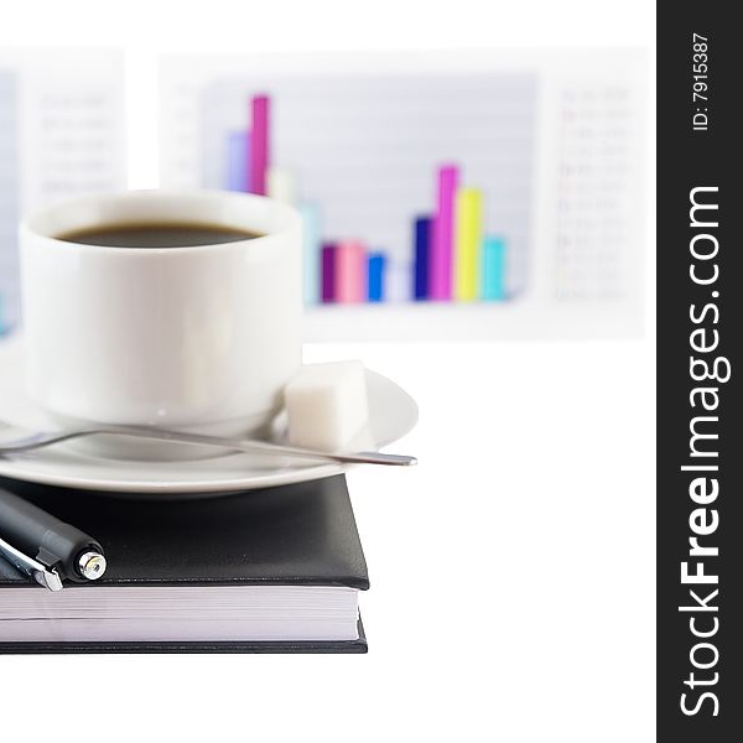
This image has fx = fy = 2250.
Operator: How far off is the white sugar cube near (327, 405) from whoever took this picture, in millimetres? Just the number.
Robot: 611
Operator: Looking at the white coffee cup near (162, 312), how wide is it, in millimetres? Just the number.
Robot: 76
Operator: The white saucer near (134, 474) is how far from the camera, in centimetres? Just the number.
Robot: 60.4
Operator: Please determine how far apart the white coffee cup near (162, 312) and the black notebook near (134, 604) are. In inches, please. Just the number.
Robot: 3.2
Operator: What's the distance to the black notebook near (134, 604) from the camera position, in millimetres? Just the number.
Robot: 574
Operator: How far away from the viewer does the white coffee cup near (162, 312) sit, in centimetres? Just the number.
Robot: 60.6
